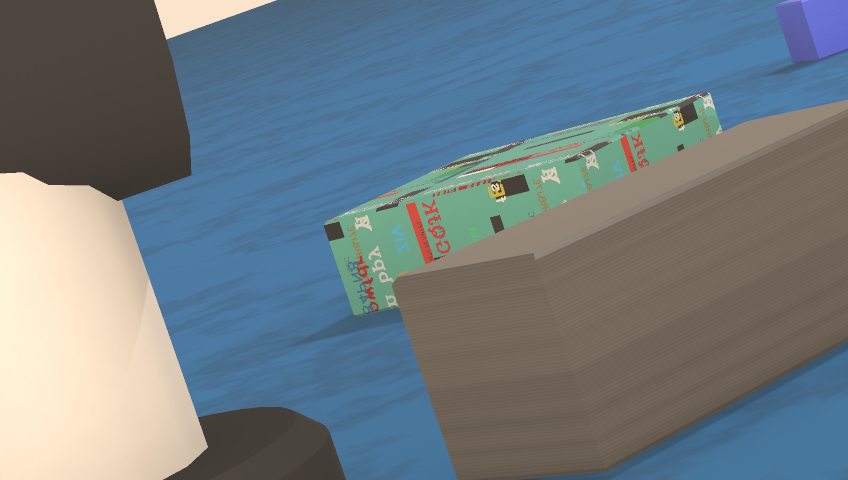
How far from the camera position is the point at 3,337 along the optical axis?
0.415m

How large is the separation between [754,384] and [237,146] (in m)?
1.258

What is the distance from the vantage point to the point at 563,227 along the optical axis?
516 millimetres

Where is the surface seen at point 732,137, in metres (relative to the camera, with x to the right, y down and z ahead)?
(0.061, -0.020, 0.567)

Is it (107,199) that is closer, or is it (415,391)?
(107,199)

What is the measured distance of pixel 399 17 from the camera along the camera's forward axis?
3038mm

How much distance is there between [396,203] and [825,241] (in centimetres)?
26.2

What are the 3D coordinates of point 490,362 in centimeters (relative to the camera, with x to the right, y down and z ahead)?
(1.2, 2.2, 51.2)

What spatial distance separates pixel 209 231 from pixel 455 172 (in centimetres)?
43.2

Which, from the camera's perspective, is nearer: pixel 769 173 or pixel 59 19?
pixel 59 19

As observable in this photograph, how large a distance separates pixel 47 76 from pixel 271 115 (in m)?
1.577

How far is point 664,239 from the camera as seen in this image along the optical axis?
0.514 metres

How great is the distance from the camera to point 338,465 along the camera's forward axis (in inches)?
17.43

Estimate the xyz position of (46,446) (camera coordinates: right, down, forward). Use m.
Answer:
(-0.055, 0.030, 0.418)

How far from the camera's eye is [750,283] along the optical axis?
52.6 cm

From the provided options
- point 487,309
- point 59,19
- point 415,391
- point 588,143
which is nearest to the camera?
point 59,19

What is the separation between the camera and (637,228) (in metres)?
0.510

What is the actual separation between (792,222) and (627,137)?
238mm

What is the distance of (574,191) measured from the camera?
754 mm

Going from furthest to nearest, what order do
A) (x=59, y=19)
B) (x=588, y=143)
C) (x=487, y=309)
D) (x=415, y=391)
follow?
1. (x=588, y=143)
2. (x=415, y=391)
3. (x=487, y=309)
4. (x=59, y=19)

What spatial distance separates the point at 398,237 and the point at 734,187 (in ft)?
0.892

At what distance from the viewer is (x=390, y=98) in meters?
1.732

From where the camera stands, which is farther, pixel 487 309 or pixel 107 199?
pixel 487 309
